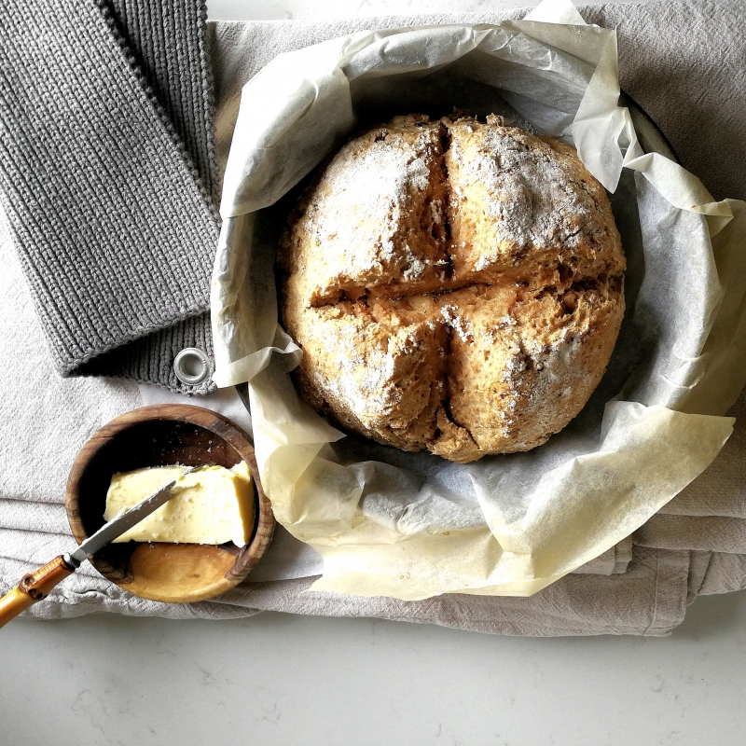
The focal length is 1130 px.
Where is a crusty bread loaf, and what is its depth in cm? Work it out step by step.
Pixel: (452, 286)
Opposite edges: (282, 269), (623, 303)
Span in pixels = sqrt((623 - 282)^2 + (303 - 269)^2) = 343 px
Physical span ≈ 16.8 cm
Distance = focal length * physical span / span in pixels = 1130 * 16.8 / 343 = 55.3 cm
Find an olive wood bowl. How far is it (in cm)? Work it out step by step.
Pixel: (164, 450)
Opposite edges: (132, 411), (201, 600)
Span in pixels = sqrt((201 - 132)^2 + (600 - 411)^2) = 201 px
Physical span ≈ 11.5 cm
Distance = focal length * physical span / span in pixels = 1130 * 11.5 / 201 = 64.7 cm
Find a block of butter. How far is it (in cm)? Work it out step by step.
Pixel: (189, 504)
Opposite edges: (107, 501), (253, 506)
Span in pixels = sqrt((253 - 107)^2 + (506 - 501)^2) = 146 px
Physical span ≈ 8.3 cm
Distance = focal length * physical span / span in pixels = 1130 * 8.3 / 146 = 64.2 cm
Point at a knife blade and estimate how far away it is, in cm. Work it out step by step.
Pixel: (125, 521)
Opposite edges: (67, 562), (213, 463)
Span in pixels = sqrt((213 - 67)^2 + (562 - 463)^2) = 176 px
Physical span ≈ 9.8 cm
Distance = focal length * physical span / span in pixels = 1130 * 9.8 / 176 = 62.9 cm
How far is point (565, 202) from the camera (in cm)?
54.6
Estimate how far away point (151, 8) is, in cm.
62.7
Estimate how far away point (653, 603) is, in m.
0.65
